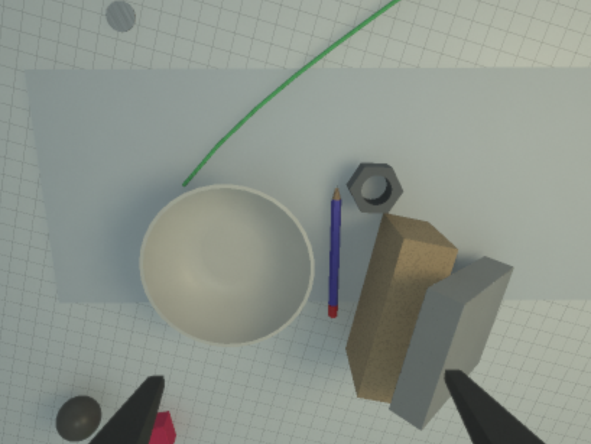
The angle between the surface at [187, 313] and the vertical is 30 degrees.
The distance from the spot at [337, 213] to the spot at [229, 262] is 10.5cm.
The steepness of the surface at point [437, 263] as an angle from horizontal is 0 degrees.
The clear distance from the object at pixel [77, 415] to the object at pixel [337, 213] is 23.5cm.
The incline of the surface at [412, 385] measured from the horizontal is 40 degrees.
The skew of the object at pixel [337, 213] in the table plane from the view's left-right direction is 90 degrees.
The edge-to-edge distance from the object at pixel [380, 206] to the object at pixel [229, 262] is 5.0cm.
